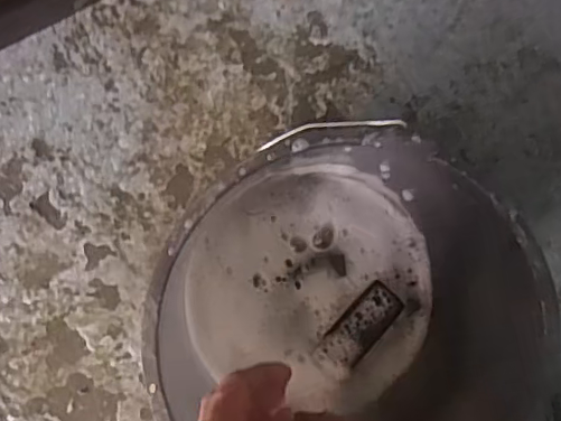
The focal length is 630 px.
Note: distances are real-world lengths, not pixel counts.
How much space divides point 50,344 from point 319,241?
12.93 inches

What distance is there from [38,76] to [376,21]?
39.2 cm

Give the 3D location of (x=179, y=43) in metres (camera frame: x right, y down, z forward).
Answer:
(-0.115, -0.191, 0.718)

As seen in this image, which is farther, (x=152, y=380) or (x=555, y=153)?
(x=555, y=153)

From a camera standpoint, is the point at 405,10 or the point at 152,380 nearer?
the point at 152,380

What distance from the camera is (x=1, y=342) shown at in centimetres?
70.4

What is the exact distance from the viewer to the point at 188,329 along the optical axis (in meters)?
0.659

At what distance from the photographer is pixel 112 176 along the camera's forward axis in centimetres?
71.3

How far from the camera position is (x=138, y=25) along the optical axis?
0.713m

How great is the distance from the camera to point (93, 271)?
71.3 cm

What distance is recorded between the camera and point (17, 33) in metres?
0.474

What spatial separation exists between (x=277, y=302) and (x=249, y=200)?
0.114 metres

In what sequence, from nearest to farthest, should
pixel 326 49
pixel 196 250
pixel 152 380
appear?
pixel 152 380 < pixel 196 250 < pixel 326 49

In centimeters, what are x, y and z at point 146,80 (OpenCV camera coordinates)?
(-15.3, -14.9, 71.5)

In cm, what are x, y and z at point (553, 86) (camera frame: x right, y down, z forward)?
(32.1, -14.6, 76.3)

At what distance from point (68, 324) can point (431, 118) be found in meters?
0.482

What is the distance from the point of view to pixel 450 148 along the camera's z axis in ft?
2.489

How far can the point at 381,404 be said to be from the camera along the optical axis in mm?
720

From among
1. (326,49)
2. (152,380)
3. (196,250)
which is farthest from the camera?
(326,49)

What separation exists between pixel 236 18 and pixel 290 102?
0.114 metres

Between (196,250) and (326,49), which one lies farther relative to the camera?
(326,49)

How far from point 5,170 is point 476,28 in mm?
567

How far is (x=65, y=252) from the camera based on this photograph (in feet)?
2.325
